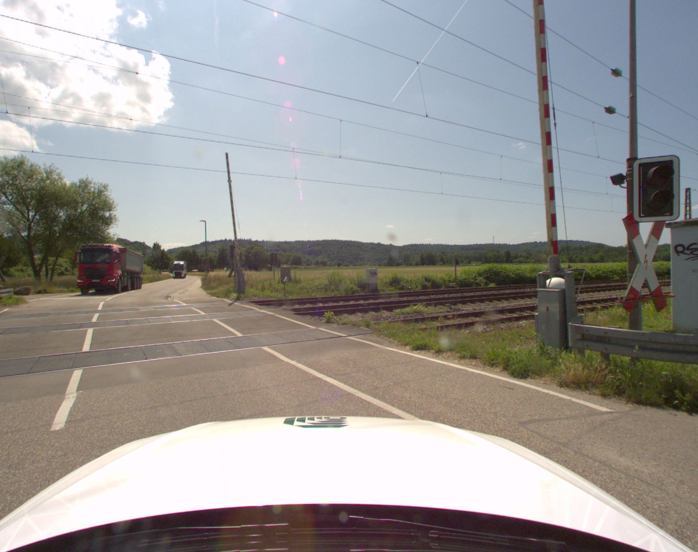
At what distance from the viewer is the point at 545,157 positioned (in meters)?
6.12

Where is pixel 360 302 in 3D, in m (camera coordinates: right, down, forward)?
(0.39, 1.23, 18.06)

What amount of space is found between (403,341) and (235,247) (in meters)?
14.8

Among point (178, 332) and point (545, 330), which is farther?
point (178, 332)

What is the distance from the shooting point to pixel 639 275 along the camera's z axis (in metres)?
5.33

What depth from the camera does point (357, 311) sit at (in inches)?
577

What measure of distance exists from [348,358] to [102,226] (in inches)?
1589

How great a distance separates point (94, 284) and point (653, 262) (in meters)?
28.6

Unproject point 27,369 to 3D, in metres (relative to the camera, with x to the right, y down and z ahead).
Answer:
(-5.33, 1.53, 5.83)

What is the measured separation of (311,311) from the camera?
15.2 meters

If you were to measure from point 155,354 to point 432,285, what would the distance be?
23.7 metres

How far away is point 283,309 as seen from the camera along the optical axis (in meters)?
14.3

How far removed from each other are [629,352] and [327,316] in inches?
300

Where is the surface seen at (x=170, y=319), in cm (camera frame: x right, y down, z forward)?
(-570, 136, 1160)

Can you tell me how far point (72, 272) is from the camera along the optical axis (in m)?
63.5

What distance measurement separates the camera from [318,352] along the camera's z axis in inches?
291

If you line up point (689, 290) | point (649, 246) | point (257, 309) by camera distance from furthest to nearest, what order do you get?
point (257, 309) → point (689, 290) → point (649, 246)

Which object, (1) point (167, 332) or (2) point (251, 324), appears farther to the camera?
(2) point (251, 324)

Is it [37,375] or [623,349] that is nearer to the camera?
[623,349]

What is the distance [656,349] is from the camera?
477cm

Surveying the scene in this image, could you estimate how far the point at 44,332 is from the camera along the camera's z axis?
367 inches

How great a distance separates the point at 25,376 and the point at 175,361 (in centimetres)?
228

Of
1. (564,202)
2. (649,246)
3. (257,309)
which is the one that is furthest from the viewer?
(257,309)
